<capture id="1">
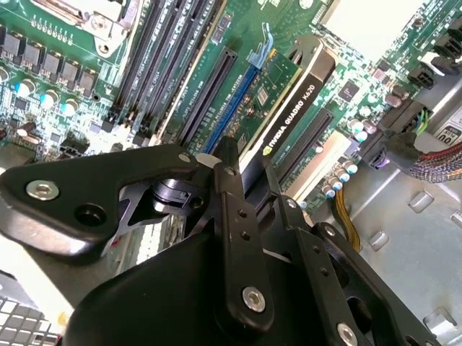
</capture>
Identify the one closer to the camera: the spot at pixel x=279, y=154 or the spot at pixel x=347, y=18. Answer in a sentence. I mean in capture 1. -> The spot at pixel x=347, y=18 is closer to the camera.
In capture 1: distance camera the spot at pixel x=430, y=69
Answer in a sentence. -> Its depth is about 7.7 inches.
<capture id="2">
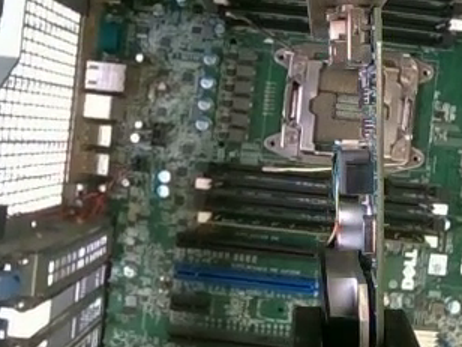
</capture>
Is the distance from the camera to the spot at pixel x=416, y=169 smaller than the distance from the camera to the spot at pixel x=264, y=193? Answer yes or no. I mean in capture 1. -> No.
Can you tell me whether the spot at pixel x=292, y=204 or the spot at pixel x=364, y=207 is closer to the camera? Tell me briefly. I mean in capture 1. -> Should be the spot at pixel x=292, y=204.
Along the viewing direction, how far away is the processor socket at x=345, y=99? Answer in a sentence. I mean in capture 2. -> It's about 14.6 inches away.
